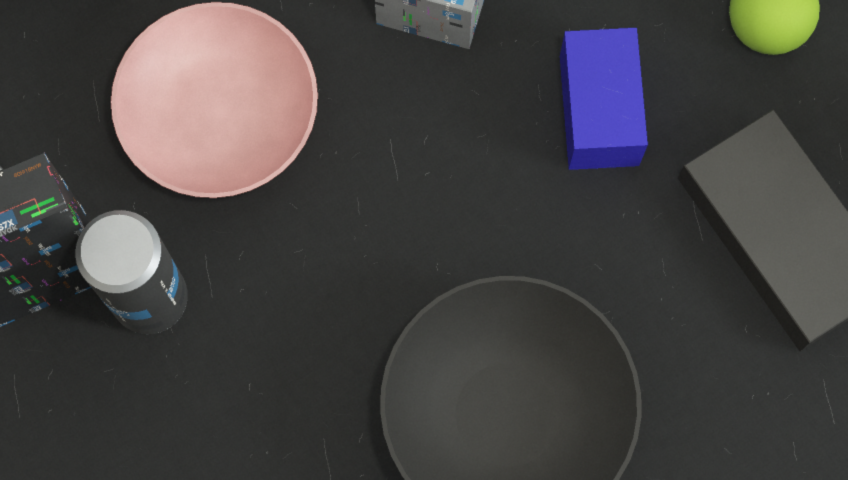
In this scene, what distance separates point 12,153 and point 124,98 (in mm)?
91

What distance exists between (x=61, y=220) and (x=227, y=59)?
0.237 m

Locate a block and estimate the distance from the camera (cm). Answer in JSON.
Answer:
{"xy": [603, 98], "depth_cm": 118.7}

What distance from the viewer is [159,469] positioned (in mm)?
1170

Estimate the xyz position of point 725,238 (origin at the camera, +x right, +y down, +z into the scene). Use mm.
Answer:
(208, -1, 1199)

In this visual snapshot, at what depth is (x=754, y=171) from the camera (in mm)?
1190

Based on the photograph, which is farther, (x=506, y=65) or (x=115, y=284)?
(x=506, y=65)

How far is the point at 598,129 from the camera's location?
1.181 metres

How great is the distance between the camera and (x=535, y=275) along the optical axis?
47.43 inches

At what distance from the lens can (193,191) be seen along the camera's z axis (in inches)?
46.83

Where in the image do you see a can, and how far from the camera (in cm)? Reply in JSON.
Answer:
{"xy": [132, 271], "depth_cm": 106.8}

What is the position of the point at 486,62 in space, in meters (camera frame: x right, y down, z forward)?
(0.045, -0.127, 1.245)

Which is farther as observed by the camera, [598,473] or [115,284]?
[598,473]

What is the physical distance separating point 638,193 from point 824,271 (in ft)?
0.459

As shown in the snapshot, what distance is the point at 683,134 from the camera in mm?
1231

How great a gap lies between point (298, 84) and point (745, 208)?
0.323 meters

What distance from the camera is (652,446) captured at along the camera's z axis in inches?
46.24

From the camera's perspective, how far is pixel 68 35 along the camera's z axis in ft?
4.101
